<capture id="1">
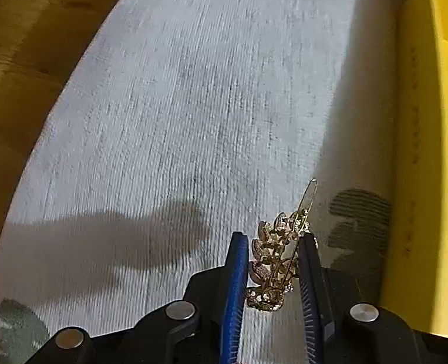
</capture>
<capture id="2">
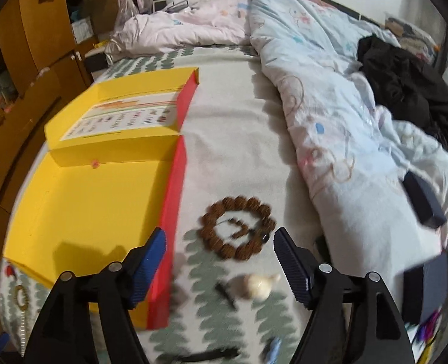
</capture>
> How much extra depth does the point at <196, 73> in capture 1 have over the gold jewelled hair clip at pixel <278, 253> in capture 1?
71 millimetres
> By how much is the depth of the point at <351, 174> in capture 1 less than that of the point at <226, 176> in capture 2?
104 millimetres
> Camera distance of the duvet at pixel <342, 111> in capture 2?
274 millimetres
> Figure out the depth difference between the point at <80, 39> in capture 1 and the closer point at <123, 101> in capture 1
511 millimetres
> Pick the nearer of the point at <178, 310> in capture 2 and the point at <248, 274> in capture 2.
the point at <178, 310> in capture 2
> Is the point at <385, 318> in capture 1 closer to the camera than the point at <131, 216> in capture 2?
yes
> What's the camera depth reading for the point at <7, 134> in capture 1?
639 millimetres
